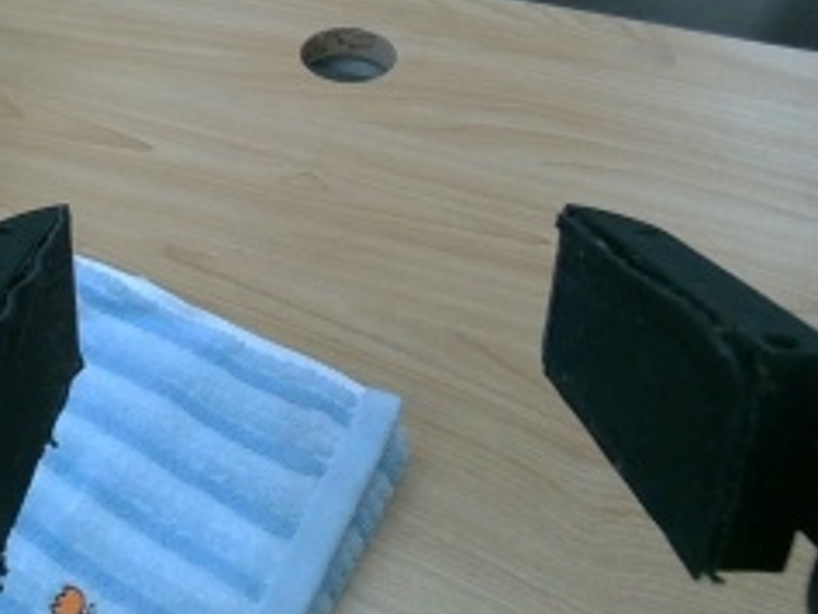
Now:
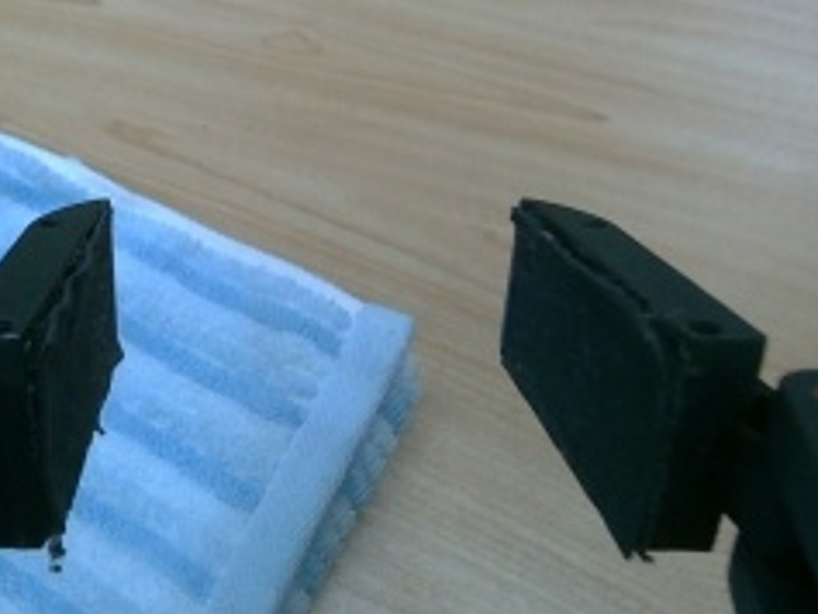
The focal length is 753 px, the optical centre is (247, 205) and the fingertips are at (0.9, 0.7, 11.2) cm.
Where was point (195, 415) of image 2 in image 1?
[245, 471]
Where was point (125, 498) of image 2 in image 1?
[197, 531]
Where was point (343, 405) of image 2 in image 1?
[353, 460]
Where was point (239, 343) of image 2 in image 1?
[275, 417]
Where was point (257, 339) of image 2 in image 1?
[288, 415]
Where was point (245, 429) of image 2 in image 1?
[282, 481]
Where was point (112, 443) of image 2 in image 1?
[185, 493]
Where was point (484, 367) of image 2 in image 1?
[459, 437]
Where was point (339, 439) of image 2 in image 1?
[351, 484]
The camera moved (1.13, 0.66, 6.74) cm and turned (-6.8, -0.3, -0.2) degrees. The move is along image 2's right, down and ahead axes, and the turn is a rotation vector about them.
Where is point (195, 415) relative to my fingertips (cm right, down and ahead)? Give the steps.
Same point in image 1: (245, 471)
Lens distortion: small
Corrected for the turn = (245, 471) rotated by (6.8, 0.3, 0.2) degrees = (248, 374)
Disparity in x = 248 − 195 = 53 px
Pixels from centre = 248 − 247 = 1 px
Depth = (focal length × move right − pixels from centre × move ahead) / disparity = (753 × 1.13 − 1 × 6.74) / 53 = (850.89 − 6.74) / 53 = 844.15 / 53 = 15.9 cm
Right of the camera = (x − centre x) × depth / focal length = (195 − 247) × 15.9 / 753 = -1.1 cm
Down from the camera = (y − centre y) × depth / focal length = (415 − 205) × 15.9 / 753 = 4.4 cm
From the fingertips = (right, down, depth) − fingertips = (-1.1, 4.4, 15.9) − (0.9, 0.7, 11.2) = (-2.0, 3.7, 4.7) cm
Between the fingers? no
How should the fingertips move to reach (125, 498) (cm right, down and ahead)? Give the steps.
Same point in image 1: (197, 531)
Lens distortion: small
Corrected for the turn = (197, 531) rotated by (6.8, 0.3, 0.2) degrees = (202, 429)
Disparity in x = 202 − 125 = 77 px
Pixels from centre = 202 − 247 = -45 px
Depth = (focal length × move right − pixels from centre × move ahead) / disparity = (753 × 1.13 − (-45) × 6.74) / 77 = (850.89 − (-303.3)) / 77 = 1154.19 / 77 = 15.0 cm
Right of the camera = (x − centre x) × depth / focal length = (125 − 247) × 15.0 / 753 = -2.4 cm
Down from the camera = (y − centre y) × depth / focal length = (498 − 205) × 15.0 / 753 = 5.8 cm
From the fingertips = (right, down, depth) − fingertips = (-2.4, 5.8, 15.0) − (0.9, 0.7, 11.2) = (-3.3, 5.1, 3.8) cm
Between the fingers? no
